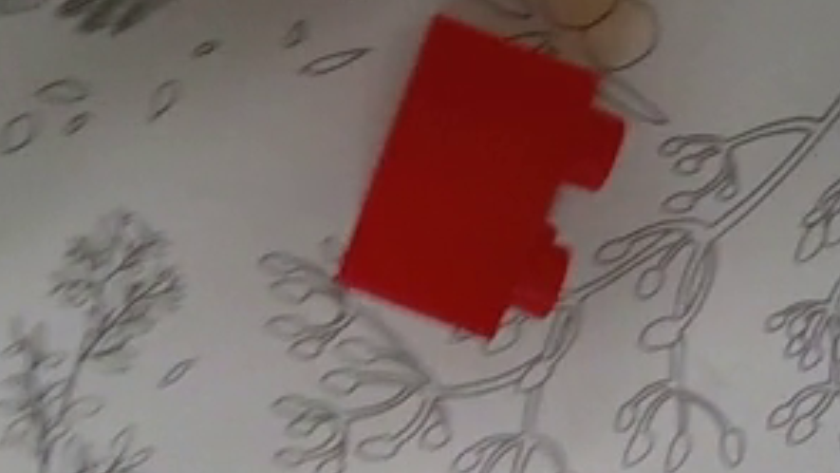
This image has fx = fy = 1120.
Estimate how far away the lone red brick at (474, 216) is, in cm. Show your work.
Actual size: about 3.2 cm
Opposite edges: (436, 318), (538, 49)
Apparent size = sqrt((538 - 436)^2 + (318 - 49)^2) = 288 px
Depth = focal length * actual size / apparent size = 1120 * 3.2 / 288 = 12.4 cm
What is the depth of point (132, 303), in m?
0.160
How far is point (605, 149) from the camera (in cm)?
12.5
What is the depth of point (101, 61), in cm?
15.3
